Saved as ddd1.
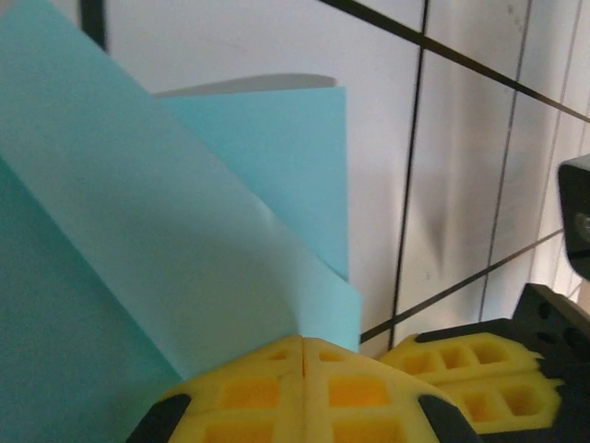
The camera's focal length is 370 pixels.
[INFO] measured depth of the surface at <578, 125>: 30.4cm
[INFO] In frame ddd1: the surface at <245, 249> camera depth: 7.8cm
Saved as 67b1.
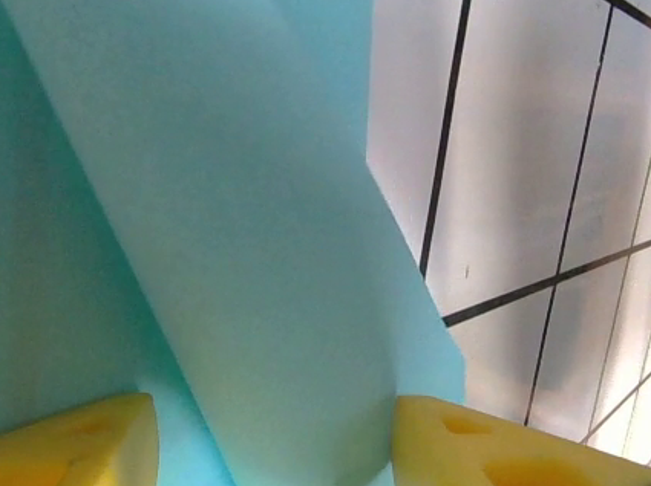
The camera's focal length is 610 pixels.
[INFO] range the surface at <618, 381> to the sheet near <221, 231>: 34.7cm
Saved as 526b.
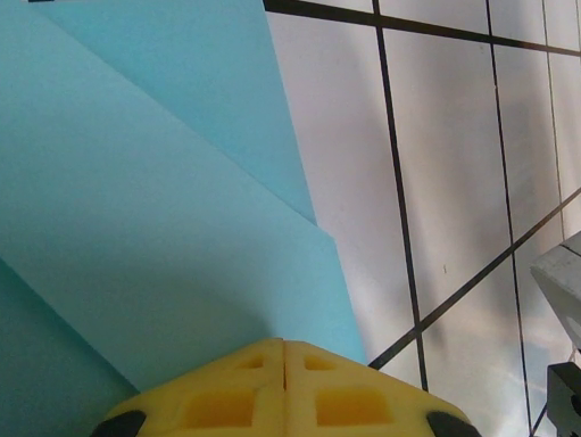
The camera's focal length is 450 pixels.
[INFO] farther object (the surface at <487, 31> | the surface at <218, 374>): The surface at <487, 31>
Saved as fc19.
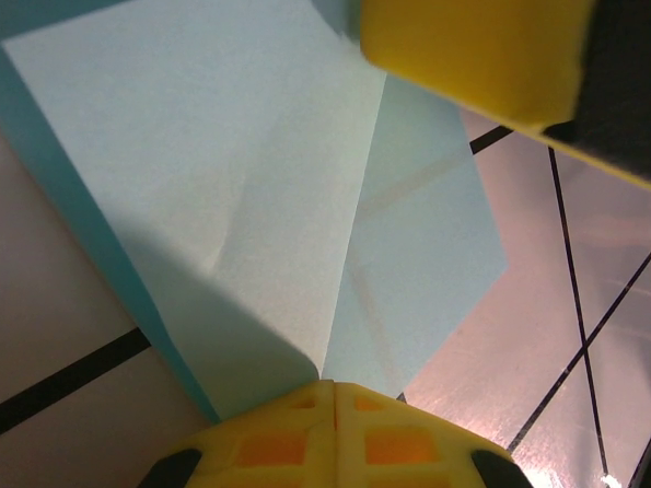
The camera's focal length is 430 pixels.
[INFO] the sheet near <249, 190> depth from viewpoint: 8.3cm
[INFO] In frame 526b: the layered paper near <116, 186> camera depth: 7.5cm
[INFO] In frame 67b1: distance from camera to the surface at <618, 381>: 36.2cm
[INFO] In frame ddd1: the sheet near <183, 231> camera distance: 6.8cm
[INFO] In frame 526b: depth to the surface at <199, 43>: 8.8cm
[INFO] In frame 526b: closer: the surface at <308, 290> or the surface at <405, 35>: The surface at <308, 290>
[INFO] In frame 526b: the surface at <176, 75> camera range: 8.4cm
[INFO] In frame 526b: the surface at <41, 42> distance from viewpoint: 6.6cm
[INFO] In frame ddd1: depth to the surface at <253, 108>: 7.9cm
